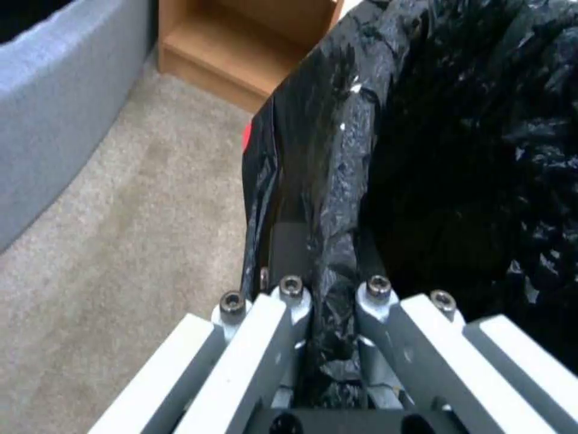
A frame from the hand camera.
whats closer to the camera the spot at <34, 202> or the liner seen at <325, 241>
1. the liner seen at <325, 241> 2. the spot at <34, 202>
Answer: 1
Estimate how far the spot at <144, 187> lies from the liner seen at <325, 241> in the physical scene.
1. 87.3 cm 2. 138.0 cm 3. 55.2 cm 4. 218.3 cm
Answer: 3
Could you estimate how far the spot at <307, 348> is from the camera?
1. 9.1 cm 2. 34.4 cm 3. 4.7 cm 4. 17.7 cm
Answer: 1
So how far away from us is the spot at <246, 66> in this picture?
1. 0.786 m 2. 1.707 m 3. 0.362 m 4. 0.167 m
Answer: 1
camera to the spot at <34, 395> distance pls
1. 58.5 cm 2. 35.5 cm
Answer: 2
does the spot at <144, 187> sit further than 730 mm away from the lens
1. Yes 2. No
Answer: 2
